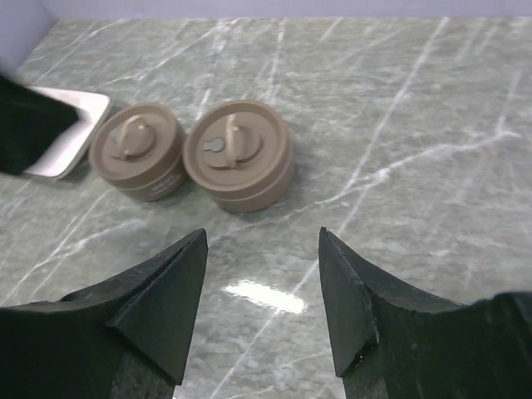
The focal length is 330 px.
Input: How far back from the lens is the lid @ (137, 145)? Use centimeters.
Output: 38.7 centimeters
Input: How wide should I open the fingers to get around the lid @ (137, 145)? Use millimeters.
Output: 110 millimeters
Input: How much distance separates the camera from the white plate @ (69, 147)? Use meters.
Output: 0.472 meters
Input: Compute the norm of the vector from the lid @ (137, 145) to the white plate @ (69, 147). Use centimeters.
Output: 16.0 centimeters
